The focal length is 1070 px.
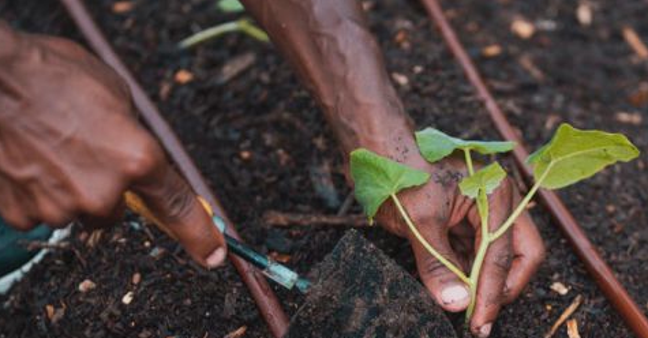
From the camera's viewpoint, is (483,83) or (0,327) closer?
(0,327)

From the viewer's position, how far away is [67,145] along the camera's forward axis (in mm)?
1530

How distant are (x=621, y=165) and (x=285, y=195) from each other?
852mm

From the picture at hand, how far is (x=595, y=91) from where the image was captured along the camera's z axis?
2.93 meters

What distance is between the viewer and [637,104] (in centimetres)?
292

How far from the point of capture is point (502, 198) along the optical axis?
79.5 inches

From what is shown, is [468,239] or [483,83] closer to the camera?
[468,239]

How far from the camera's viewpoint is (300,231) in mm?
2328

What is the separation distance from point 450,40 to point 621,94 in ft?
1.68

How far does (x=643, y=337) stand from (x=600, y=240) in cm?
36

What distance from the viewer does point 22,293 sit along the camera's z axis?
2287 mm

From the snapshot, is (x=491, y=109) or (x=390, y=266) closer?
(x=390, y=266)

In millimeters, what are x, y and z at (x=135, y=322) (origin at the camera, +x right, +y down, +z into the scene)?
(-387, 315, 2166)

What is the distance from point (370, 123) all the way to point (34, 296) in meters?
0.83

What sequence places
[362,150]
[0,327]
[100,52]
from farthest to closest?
[100,52] → [0,327] → [362,150]

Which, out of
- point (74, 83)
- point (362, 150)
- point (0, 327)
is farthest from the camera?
point (0, 327)

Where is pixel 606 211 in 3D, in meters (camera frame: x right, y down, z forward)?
(0.66, 0.10, 2.51)

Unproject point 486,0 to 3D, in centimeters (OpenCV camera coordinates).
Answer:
(48, -50, 320)

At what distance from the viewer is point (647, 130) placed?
2820 millimetres

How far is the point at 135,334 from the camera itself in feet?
7.05

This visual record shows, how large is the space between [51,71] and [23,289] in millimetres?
892

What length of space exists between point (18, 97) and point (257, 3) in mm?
742

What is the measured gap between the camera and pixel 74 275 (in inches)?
89.5
